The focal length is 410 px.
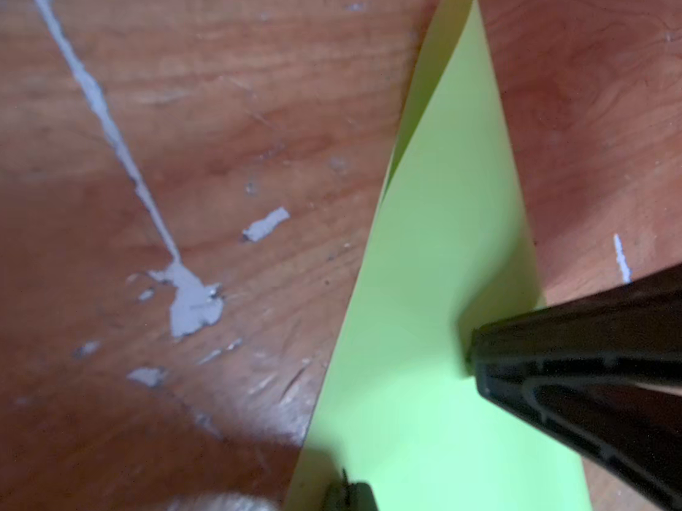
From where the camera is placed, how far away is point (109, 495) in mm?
68

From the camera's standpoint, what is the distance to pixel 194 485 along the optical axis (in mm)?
76

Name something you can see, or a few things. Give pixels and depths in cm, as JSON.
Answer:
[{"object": "green paper", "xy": [440, 295], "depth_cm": 11.0}]

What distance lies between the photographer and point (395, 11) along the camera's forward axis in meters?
0.102

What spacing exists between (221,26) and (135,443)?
0.073 meters

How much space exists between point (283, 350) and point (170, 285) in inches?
1.03

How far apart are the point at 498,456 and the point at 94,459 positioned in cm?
10.8

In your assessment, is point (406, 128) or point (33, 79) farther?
point (406, 128)

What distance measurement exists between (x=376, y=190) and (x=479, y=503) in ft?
0.303

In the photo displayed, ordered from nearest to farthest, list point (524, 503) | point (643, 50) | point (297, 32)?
point (297, 32) < point (524, 503) < point (643, 50)

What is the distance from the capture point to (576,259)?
0.152m

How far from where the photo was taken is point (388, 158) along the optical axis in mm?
101

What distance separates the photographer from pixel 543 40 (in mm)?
138

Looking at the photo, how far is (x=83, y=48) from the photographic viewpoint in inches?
2.63

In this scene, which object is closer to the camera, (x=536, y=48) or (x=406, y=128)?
(x=406, y=128)

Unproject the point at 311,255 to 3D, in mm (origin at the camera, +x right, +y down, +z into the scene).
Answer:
(-6, 0, 90)

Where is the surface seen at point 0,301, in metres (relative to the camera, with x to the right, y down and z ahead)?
(-0.050, 0.006, 0.061)

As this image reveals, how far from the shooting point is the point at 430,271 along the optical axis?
0.109 meters
